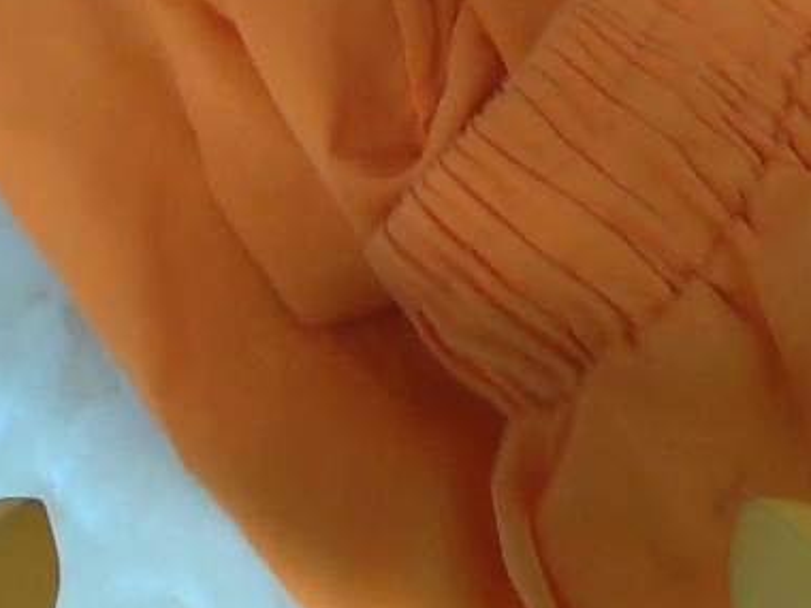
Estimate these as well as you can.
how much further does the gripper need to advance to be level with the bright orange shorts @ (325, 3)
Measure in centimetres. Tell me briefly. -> 8.5 cm or so.
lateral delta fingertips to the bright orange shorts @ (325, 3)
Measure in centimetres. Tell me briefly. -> 1.2 cm to the left, roughly.
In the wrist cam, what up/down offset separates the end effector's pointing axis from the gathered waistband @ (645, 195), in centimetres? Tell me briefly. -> A correction of 1.8 cm up.
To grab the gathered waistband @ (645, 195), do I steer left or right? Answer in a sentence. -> I'm going with right.
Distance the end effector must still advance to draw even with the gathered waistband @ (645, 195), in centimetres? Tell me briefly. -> About 5.4 cm.
